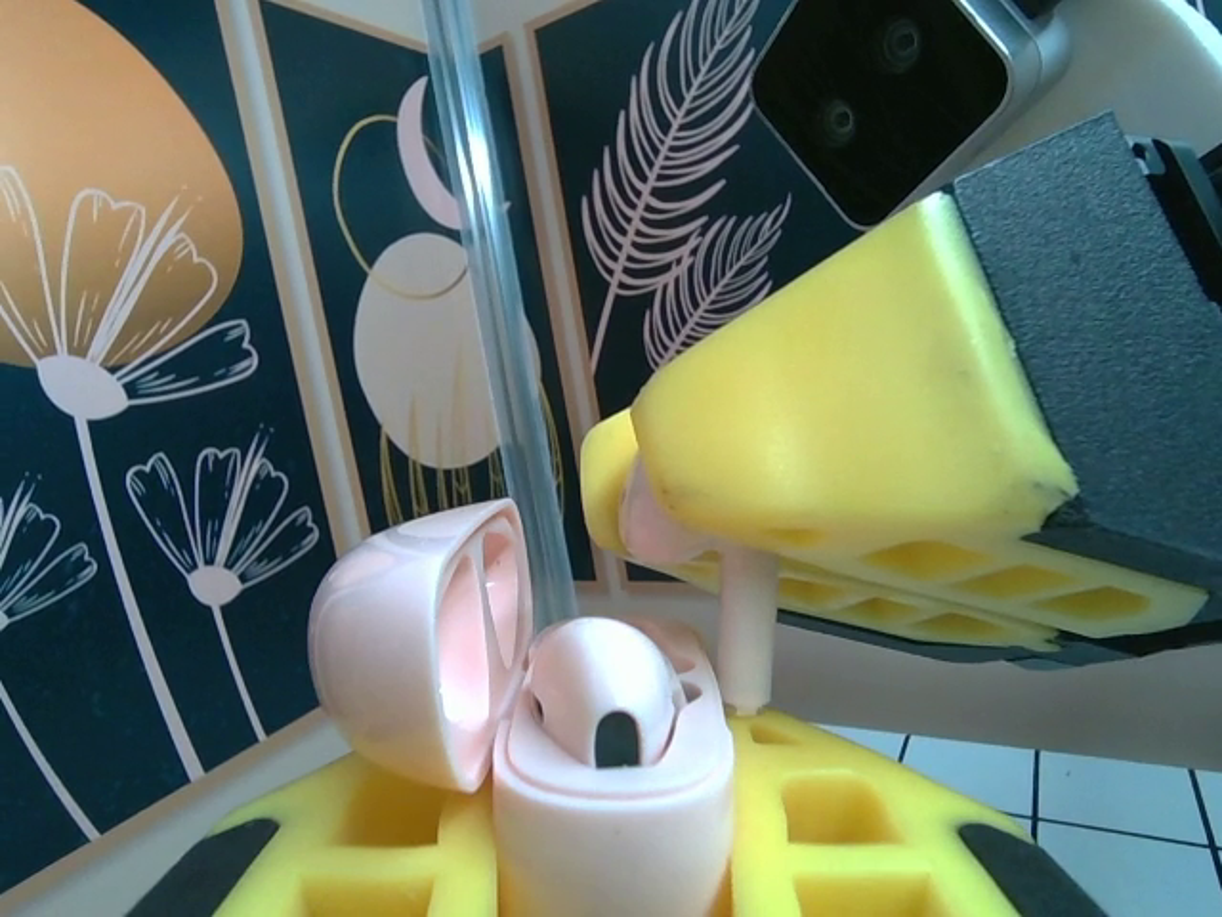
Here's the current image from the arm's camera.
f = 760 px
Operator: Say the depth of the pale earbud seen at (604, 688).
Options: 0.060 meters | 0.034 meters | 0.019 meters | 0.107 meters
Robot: 0.060 meters
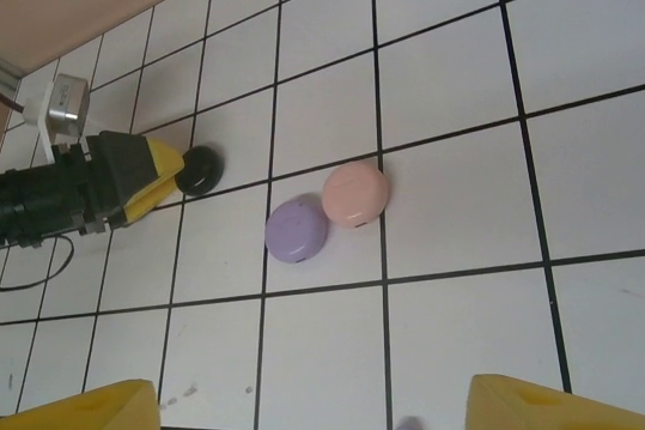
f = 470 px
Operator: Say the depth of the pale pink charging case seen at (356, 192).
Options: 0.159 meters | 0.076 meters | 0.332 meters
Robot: 0.332 meters
